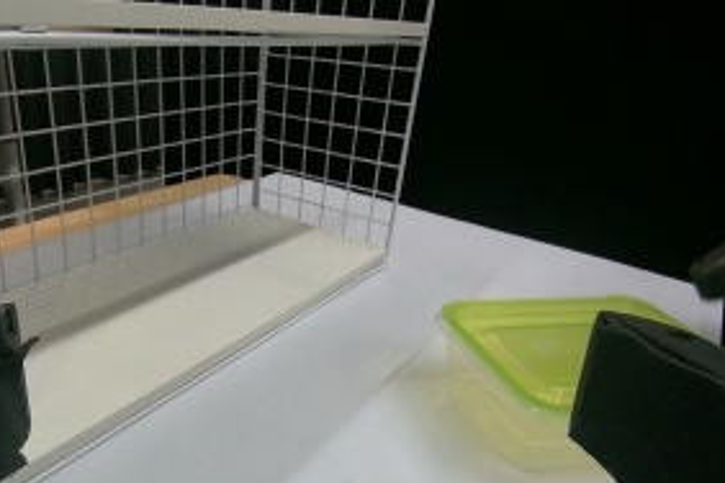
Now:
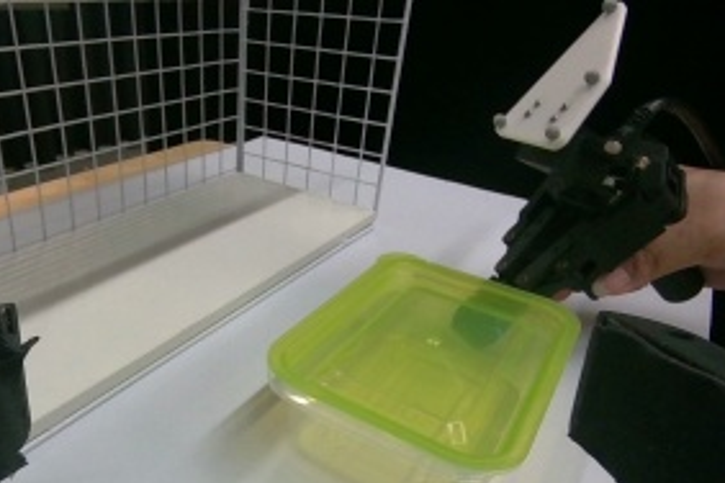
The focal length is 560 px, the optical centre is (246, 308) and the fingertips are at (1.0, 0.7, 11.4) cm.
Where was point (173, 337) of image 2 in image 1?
[190, 368]
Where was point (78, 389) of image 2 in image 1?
[97, 416]
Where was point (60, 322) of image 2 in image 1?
[79, 351]
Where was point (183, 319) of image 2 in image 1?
[200, 351]
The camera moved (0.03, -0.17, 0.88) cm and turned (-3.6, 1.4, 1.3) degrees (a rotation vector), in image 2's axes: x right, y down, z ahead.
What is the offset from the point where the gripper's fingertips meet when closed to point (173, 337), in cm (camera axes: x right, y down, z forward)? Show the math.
Same point in image 1: (190, 368)
Lens distortion: small
Corrected for the turn = (190, 368) rotated by (3.6, -1.4, -1.3) degrees = (177, 334)
Disparity in x = 177 - 173 = 4 px, too small to triangulate
Depth ≈ 32.1 cm
Right of the camera = (x - centre x) · depth / focal length = (173 - 246) · 32.1 / 560 = -4.2 cm
Down from the camera = (y - centre y) · depth / focal length = (337 - 308) · 32.1 / 560 = 1.7 cm
From the fingertips = (right, down, depth) - fingertips = (-4.2, 1.7, 32.1) - (1.0, 0.7, 11.4) = (-5.2, 1.0, 20.7) cm
Is that point where the fingertips would close? no
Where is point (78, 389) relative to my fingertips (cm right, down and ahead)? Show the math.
Same point in image 1: (97, 416)
Lens distortion: small
Corrected for the turn = (97, 416) rotated by (3.6, -1.4, -1.3) degrees = (86, 384)
Disparity in x = 86 - 78 = 8 px, too small to triangulate
Depth ≈ 27.7 cm
Right of the camera = (x - centre x) · depth / focal length = (78 - 246) · 27.7 / 560 = -8.3 cm
Down from the camera = (y - centre y) · depth / focal length = (389 - 308) · 27.7 / 560 = 4.0 cm
From the fingertips = (right, down, depth) - fingertips = (-8.3, 4.0, 27.7) - (1.0, 0.7, 11.4) = (-9.3, 3.3, 16.3) cm
Is that point where the fingertips would close? no
